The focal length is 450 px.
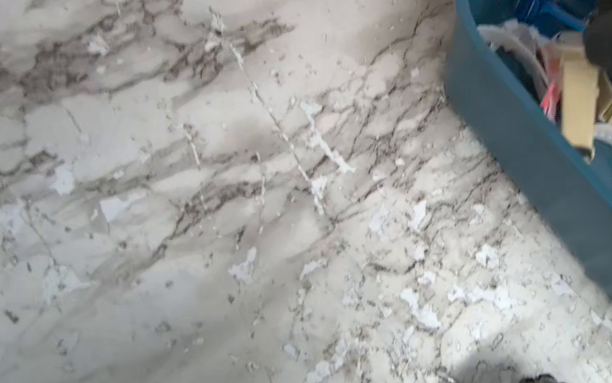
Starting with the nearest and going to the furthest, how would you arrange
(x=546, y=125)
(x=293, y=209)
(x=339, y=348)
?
(x=546, y=125) < (x=339, y=348) < (x=293, y=209)

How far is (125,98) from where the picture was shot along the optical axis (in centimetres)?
24.7

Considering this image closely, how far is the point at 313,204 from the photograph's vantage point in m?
0.226

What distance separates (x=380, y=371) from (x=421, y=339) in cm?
2.3

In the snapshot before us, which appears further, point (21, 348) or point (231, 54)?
point (231, 54)

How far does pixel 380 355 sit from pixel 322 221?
0.064 metres

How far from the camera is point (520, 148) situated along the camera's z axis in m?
0.195

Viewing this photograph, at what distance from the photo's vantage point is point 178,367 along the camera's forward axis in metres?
0.204

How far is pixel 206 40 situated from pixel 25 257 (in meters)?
0.120

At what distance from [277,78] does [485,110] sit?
111 mm

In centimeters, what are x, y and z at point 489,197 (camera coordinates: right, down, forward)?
(9.7, 0.3, 22.6)

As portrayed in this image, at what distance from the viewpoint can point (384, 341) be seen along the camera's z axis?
20.3cm

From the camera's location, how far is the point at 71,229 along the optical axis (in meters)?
0.225

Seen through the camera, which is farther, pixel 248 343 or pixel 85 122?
pixel 85 122

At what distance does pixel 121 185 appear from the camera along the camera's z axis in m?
0.232

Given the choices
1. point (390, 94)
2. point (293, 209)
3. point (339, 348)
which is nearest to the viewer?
point (339, 348)

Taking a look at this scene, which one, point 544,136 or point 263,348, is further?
point 263,348

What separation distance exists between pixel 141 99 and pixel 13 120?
49mm

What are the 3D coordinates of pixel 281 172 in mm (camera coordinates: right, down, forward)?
(-9, -9, 232)

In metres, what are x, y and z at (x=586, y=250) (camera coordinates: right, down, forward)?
(0.135, 0.028, 0.192)

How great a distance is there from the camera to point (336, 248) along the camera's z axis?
219mm

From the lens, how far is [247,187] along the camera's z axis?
0.755ft

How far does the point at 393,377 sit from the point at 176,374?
8.7 cm
